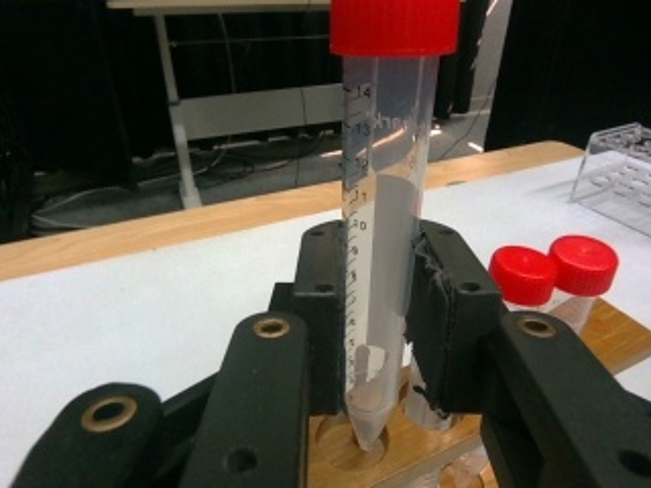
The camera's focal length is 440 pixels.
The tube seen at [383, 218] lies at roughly 3 in from the camera.
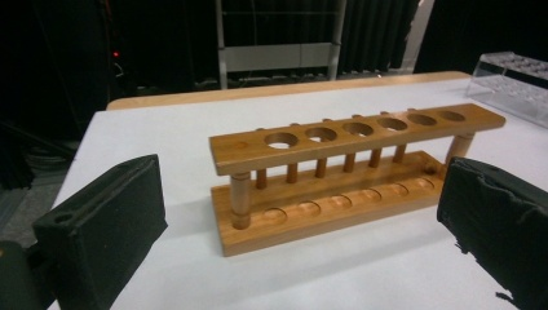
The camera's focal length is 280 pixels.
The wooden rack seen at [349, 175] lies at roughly 11 in from the camera.
